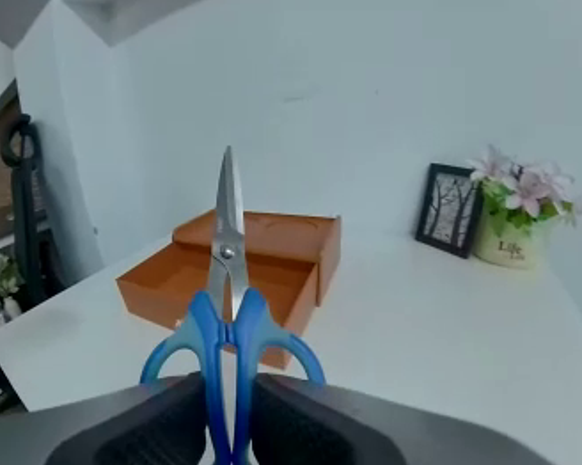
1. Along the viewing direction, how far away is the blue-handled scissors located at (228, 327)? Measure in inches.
4.2 inches
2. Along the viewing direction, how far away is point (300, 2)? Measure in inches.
21.2 inches
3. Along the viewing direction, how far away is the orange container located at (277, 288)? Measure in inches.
16.8 inches
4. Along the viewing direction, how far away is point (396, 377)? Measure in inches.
11.1 inches
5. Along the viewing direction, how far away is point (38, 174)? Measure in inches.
32.1 inches
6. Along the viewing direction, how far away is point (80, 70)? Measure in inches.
24.9 inches
